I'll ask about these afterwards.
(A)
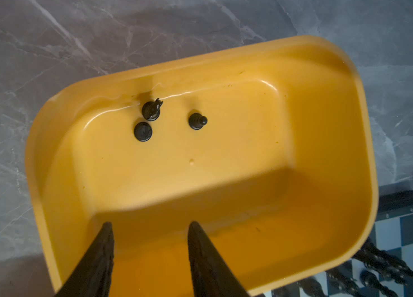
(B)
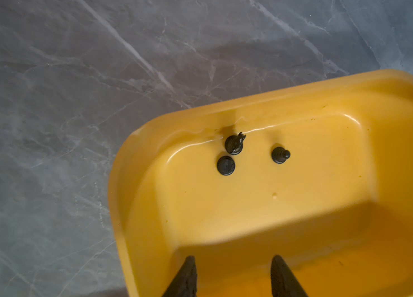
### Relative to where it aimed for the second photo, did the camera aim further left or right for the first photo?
right

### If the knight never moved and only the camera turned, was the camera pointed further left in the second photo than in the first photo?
yes

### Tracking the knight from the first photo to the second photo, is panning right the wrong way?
no

